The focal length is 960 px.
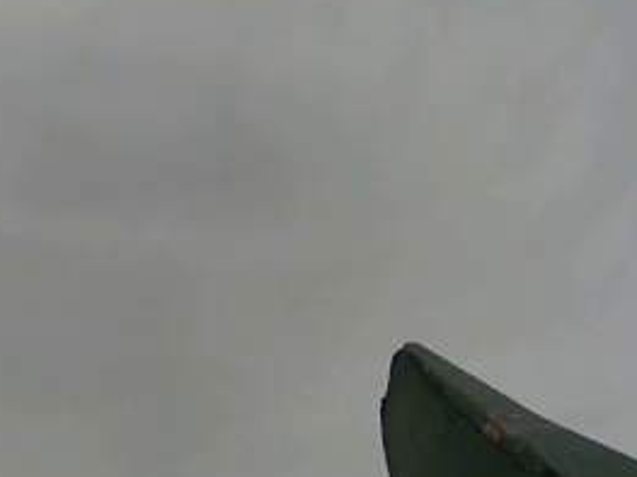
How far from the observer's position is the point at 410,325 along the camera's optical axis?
0.953ft

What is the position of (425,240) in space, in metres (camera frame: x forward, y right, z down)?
(0.286, 0.030, 0.001)

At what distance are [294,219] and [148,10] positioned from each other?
7.0 cm

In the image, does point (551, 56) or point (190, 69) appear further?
point (551, 56)

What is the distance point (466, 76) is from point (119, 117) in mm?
99

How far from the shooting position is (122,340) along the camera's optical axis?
261mm

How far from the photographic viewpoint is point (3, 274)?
0.25 m

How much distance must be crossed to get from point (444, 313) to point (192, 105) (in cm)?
9.9

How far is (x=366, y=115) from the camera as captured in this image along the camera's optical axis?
0.27 metres

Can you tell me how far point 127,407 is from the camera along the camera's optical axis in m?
0.27

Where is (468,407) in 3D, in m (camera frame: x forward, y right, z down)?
(0.115, 0.017, 0.020)

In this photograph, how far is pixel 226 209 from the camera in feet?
0.86

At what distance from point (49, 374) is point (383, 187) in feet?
0.35

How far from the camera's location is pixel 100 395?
0.861 ft

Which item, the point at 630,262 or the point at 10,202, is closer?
the point at 10,202

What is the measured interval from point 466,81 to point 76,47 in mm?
110

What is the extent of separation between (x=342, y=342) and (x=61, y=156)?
99 millimetres

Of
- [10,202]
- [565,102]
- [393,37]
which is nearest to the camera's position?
[10,202]

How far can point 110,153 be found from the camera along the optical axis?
249mm

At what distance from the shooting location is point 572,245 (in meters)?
0.30

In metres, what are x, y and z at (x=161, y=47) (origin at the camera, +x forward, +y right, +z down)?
(0.248, -0.041, -0.050)

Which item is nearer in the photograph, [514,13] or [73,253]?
[73,253]

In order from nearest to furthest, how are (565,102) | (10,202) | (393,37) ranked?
1. (10,202)
2. (393,37)
3. (565,102)
